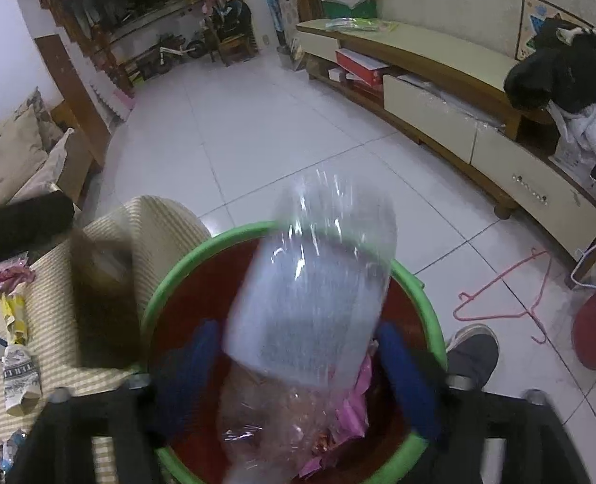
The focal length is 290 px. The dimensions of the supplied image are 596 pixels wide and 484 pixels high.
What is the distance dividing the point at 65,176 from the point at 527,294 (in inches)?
74.93

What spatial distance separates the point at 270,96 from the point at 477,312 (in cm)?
161.9

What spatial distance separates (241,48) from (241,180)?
2.16 meters

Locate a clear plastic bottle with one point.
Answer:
(307, 311)

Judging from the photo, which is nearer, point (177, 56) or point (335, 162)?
point (335, 162)

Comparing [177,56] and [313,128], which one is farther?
[177,56]

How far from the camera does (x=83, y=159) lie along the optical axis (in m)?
1.36

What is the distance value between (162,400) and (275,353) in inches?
1.58

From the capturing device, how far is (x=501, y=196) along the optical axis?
2.393 feet

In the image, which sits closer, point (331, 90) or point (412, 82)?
point (412, 82)

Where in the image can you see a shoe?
(473, 354)

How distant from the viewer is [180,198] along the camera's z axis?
115.6 centimetres

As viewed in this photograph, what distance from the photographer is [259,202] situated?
1.02m

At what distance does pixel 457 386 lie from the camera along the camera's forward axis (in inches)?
2.71

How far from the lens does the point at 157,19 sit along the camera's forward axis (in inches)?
116.58

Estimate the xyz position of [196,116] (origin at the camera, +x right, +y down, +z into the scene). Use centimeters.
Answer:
(-67.5, -84.4, 173.3)

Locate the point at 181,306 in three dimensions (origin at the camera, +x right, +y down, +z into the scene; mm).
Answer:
(-107, 59, 249)

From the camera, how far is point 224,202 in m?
1.07

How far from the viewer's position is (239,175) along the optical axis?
115.8 centimetres
